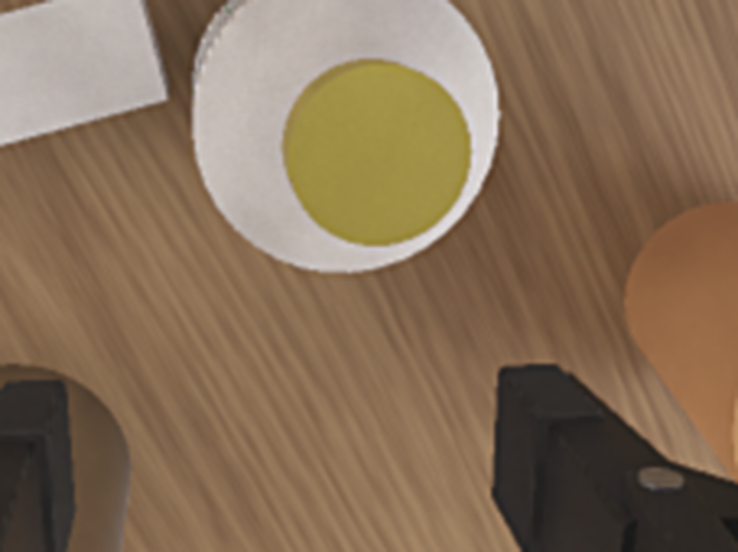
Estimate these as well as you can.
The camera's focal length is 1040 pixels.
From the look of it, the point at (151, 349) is 30.6 centimetres from the camera.
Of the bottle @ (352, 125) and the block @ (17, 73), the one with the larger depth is the block.
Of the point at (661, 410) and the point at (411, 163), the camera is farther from the point at (661, 410).
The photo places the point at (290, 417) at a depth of 32.0 centimetres.
